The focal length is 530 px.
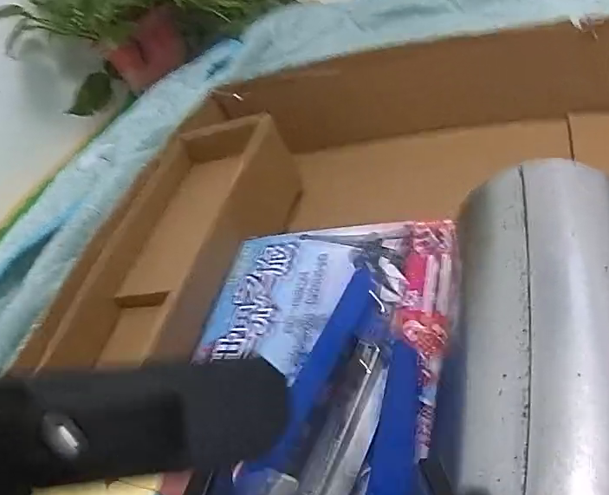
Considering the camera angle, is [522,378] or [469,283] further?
[469,283]

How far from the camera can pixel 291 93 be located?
1.329 feet

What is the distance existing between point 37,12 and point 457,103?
0.698m

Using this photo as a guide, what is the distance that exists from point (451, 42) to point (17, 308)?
414 mm

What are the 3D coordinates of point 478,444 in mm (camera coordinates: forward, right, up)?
(116, 42, -46)

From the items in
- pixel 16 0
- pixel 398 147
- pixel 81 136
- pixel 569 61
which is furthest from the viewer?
pixel 81 136

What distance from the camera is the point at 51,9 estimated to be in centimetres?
70.4

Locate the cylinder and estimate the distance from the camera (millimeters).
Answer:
[565,353], 125 millimeters

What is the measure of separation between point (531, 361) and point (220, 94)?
0.356m

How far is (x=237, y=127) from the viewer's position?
356 millimetres

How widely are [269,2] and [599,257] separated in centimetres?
79.5

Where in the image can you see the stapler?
(340, 448)

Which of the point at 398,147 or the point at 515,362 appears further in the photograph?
the point at 398,147

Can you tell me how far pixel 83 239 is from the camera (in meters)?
0.482

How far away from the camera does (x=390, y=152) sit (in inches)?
15.38

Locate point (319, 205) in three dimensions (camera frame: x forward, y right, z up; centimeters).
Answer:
(36.8, 1.0, 2.9)

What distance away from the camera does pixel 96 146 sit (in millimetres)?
609

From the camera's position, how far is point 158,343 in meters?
0.242

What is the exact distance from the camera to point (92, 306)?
291 mm
